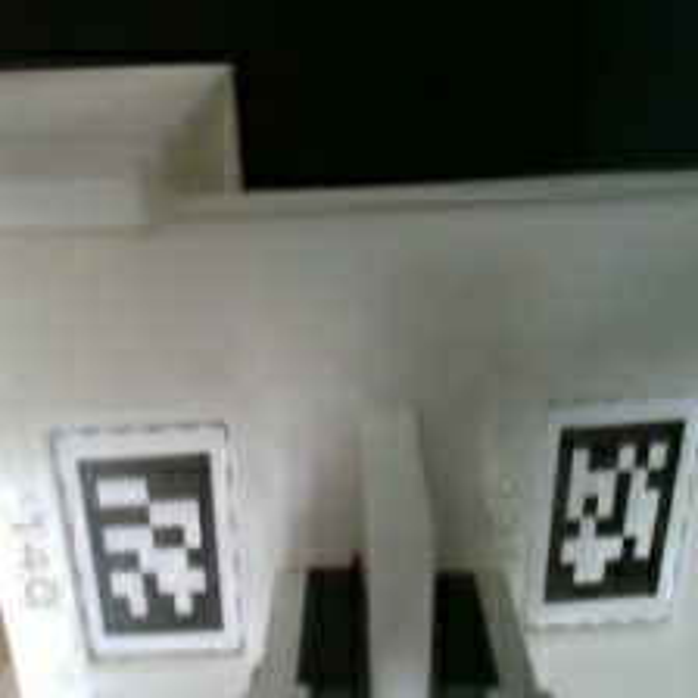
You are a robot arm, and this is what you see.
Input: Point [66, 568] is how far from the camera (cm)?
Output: 8.1 cm
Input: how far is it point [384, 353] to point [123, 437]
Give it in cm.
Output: 4.1 cm
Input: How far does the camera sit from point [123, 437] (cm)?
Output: 7.6 cm
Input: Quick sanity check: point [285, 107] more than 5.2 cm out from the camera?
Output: yep
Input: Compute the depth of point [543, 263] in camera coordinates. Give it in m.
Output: 0.072 m
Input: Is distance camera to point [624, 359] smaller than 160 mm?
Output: yep
